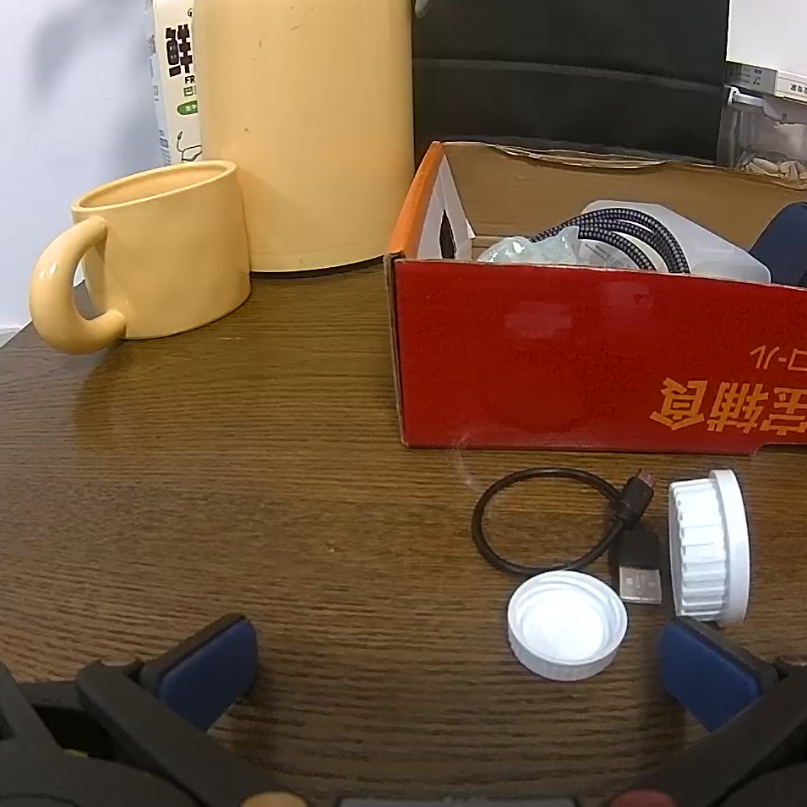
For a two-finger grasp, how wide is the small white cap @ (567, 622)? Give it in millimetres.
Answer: 30 millimetres
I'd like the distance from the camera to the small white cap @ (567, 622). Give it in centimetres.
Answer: 15.2 centimetres
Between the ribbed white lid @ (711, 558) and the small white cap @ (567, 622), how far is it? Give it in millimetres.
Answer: 39 millimetres
